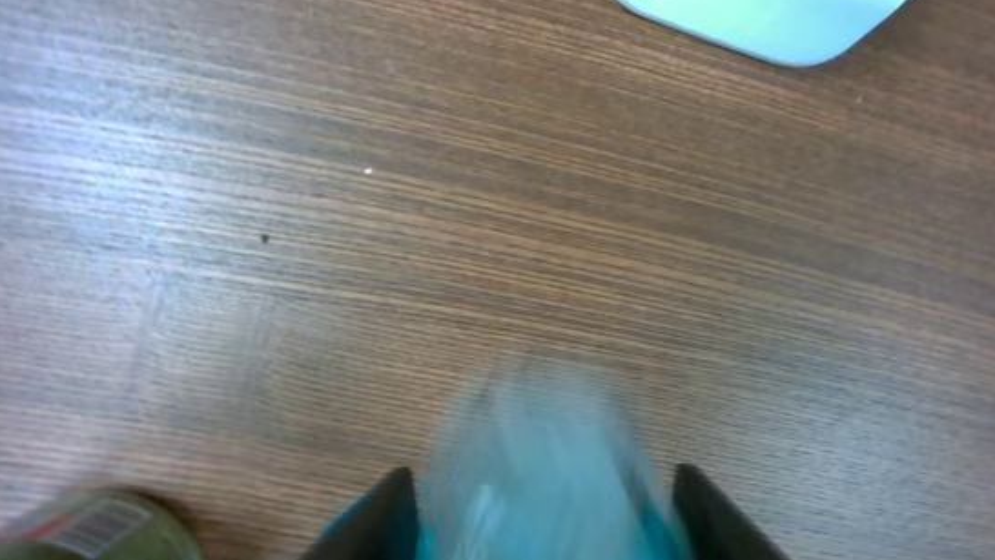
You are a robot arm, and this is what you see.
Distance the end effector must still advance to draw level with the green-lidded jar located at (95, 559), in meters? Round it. Roughly 0.04 m.
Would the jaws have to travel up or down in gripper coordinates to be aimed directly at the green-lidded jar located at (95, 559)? The gripper should go down.
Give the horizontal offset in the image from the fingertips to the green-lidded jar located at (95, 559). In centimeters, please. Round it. 12 cm left or so.
